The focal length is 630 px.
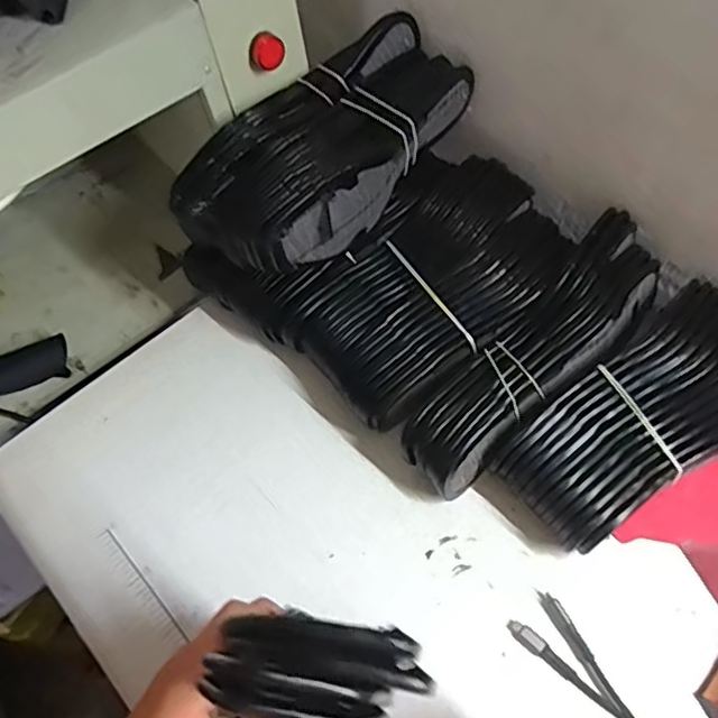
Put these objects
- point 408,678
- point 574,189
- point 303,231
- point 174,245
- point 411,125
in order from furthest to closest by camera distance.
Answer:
1. point 174,245
2. point 574,189
3. point 411,125
4. point 303,231
5. point 408,678

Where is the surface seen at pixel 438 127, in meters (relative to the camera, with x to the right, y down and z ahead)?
(0.071, -0.207, 0.563)

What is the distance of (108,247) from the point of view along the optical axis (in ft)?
2.326

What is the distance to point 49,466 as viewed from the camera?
1.749ft

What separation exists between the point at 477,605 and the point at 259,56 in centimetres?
47.2

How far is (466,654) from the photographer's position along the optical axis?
442mm

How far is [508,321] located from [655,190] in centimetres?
17.9

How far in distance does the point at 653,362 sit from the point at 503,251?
14.6cm

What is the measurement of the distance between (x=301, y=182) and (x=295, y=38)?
0.178m

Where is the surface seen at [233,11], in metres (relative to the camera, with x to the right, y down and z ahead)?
(-0.099, -0.275, 0.499)

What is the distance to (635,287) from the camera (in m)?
0.507

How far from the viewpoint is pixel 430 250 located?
0.544 m

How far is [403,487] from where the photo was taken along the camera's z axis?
0.514m

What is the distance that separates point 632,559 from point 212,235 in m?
0.409

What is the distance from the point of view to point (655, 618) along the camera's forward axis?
45.0 centimetres

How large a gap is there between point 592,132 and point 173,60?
0.353 metres

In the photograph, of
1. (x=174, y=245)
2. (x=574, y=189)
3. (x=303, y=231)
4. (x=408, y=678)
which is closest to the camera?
(x=408, y=678)

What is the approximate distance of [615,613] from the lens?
0.453 meters

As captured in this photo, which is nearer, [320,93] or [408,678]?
[408,678]

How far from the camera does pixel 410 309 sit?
0.525m

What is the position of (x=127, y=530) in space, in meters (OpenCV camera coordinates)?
(-0.187, 0.138, 0.507)

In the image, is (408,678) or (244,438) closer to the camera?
(408,678)

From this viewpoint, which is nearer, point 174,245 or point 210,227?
point 210,227
